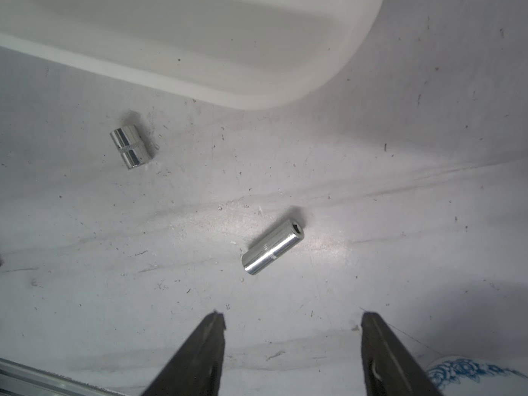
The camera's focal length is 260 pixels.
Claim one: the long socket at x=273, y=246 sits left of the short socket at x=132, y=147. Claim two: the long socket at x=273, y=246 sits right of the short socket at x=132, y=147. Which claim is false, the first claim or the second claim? the first claim
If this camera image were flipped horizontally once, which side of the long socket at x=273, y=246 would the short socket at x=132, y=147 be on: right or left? right
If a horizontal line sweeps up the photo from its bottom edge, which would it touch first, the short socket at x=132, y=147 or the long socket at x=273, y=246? the long socket
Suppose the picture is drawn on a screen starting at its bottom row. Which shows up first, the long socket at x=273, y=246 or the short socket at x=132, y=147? the long socket
